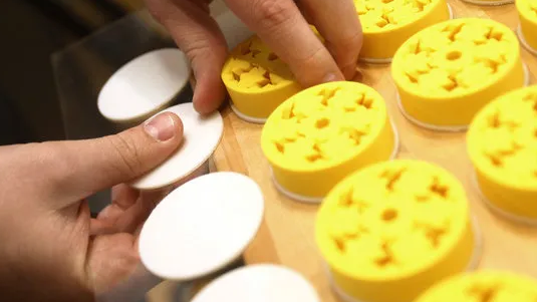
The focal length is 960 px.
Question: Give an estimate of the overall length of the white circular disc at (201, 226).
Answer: about 6.2 centimetres

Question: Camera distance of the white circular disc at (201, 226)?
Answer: about 43.1 centimetres

